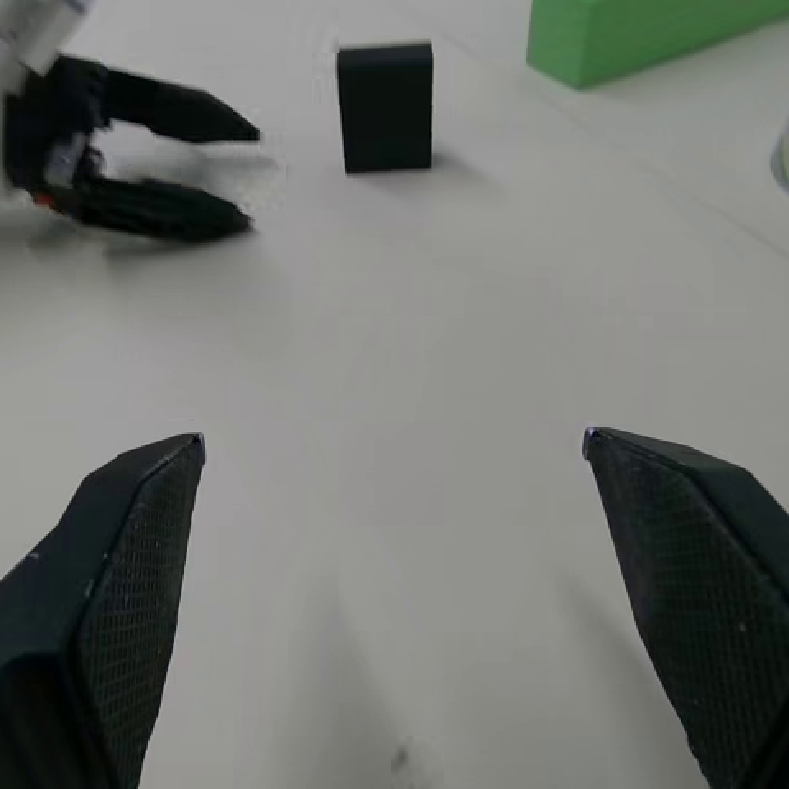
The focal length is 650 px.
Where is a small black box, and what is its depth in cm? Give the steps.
Position in the image: (383, 81)
Edges: (384, 48), (392, 169)
Apparent span = √((392 − 384)² + (169 − 48)²) = 121 px
Physical span ≈ 5.7 cm
Distance = focal length × physical span / apparent span = 650 × 5.7 / 121 = 30.6 cm
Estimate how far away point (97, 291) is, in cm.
28.7
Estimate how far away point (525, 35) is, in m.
0.437
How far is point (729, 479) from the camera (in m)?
0.075
